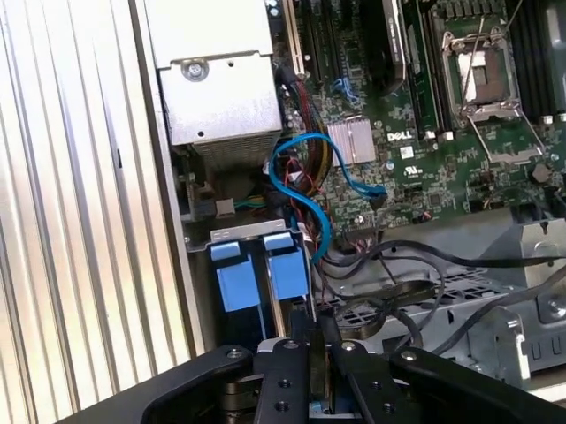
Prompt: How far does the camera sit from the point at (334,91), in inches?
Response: 13.8 inches.

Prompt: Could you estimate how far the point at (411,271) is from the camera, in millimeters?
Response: 373 millimeters.

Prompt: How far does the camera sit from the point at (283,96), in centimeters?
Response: 31.4 centimeters.

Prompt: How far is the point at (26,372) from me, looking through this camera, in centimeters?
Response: 32.6 centimeters.

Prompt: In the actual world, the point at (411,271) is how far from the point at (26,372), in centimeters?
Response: 39.2 centimeters.

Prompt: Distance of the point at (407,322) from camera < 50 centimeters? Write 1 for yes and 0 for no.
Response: 1

